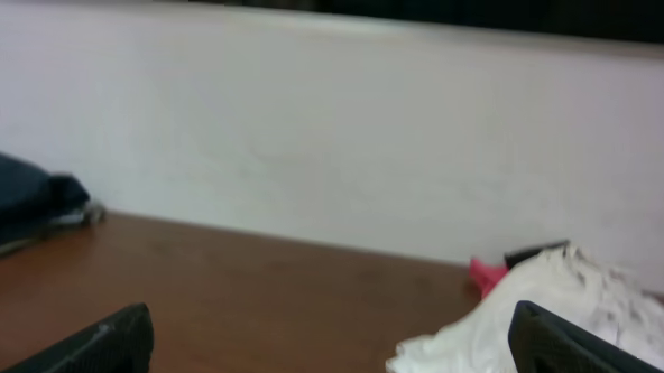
Input: If I want the fingers aimed exactly at the cloth at (452, 364), how do I shift them without going forward?
a. left by 130 millimeters, then up by 247 millimeters
b. right by 130 millimeters, then up by 247 millimeters
c. right by 130 millimeters, then down by 247 millimeters
d. left by 130 millimeters, then down by 247 millimeters
Output: c. right by 130 millimeters, then down by 247 millimeters
Input: Is the gripper going to be short of the cloth at (452, 364) even after moving 500 millimeters in the direction it points?
a. No
b. Yes
Output: a. No
